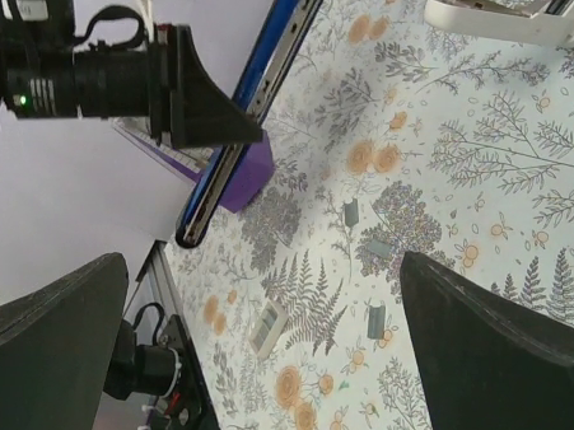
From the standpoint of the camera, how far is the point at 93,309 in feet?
0.392

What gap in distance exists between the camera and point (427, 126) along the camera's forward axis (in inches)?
17.56

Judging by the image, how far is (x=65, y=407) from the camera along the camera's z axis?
0.340 feet

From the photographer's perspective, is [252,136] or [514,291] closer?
[514,291]

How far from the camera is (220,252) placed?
0.704 meters

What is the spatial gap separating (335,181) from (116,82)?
24.8cm

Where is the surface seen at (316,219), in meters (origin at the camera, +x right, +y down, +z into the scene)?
(0.031, 0.005, 0.541)

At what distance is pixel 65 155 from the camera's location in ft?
2.640

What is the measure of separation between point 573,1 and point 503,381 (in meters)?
0.331

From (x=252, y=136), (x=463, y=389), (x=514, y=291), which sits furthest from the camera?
(x=252, y=136)

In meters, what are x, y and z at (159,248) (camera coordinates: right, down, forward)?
(-0.239, 0.063, 0.934)

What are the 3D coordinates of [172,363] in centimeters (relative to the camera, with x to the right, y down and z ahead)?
(-15.3, 19.8, 66.7)

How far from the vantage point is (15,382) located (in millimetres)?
83

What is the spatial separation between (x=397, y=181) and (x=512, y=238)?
13.1 centimetres

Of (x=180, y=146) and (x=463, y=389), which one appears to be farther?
(x=180, y=146)

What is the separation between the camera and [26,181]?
79.8cm

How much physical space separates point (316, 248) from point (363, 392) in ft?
0.529

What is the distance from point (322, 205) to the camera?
538mm

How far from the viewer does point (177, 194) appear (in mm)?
906

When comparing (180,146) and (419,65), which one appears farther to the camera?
(419,65)

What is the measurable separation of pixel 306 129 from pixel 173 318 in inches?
13.83

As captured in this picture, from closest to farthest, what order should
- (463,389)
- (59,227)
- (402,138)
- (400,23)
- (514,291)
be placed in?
(463,389) → (514,291) → (402,138) → (400,23) → (59,227)

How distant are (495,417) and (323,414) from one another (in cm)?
37.3
